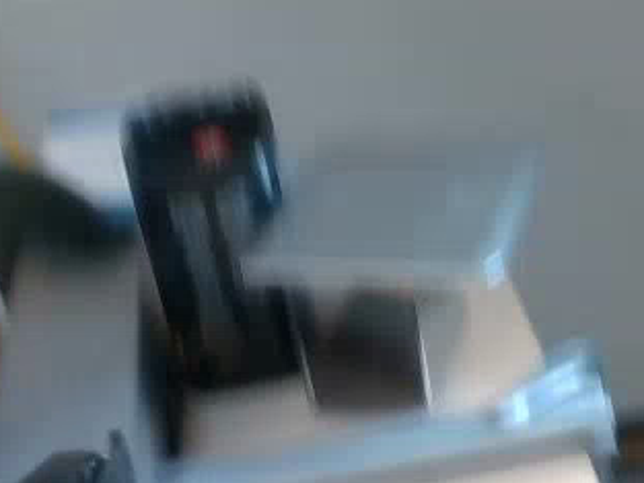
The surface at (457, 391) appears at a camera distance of 28.7in.
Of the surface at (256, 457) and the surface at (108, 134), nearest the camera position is the surface at (256, 457).
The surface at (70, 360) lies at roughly 27.7in from the camera.
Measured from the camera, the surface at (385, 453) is 26.2in away.
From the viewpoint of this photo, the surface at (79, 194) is 32.8in away.
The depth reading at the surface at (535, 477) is 26.1in.
